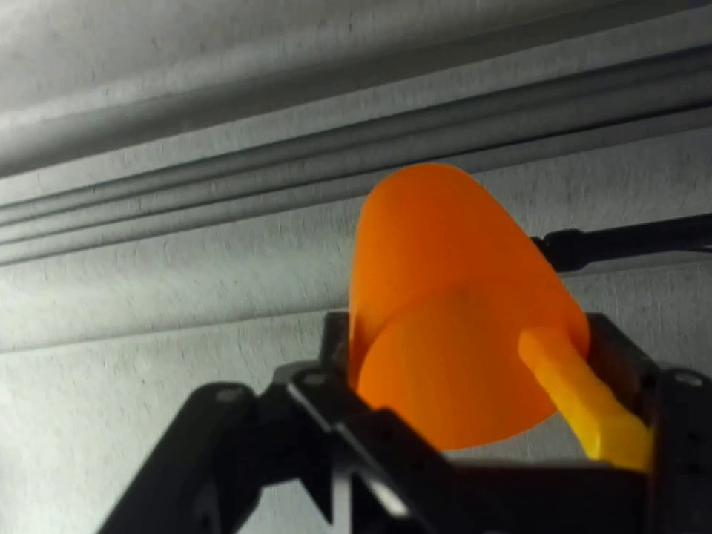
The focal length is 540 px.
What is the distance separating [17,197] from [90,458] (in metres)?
0.510

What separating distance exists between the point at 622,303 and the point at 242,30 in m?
0.710

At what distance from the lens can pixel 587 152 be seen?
718mm

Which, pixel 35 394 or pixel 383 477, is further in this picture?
pixel 35 394

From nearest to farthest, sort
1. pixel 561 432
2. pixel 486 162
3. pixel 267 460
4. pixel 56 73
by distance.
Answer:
pixel 267 460 → pixel 486 162 → pixel 561 432 → pixel 56 73

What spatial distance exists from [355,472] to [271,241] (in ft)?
2.655

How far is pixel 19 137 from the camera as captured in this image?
98.3 cm

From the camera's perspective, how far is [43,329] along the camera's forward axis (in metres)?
1.039

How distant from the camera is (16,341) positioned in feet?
3.477

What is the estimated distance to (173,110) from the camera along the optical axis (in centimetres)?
91.1

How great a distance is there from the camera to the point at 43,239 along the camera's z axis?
985 millimetres

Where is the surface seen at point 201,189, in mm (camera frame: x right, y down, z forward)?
(-253, -127, 892)

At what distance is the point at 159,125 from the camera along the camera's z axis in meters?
0.923

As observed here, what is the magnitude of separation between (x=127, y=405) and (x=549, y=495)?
106.4 cm

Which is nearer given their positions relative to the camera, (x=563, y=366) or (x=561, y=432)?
(x=563, y=366)

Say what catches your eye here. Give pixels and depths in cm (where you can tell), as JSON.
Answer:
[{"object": "orange cup", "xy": [446, 244]}, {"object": "yellow stick", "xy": [589, 409], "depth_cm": 12.2}]

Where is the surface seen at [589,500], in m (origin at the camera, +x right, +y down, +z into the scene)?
(0.037, 0.037, 0.087)

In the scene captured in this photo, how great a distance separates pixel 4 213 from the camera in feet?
3.243
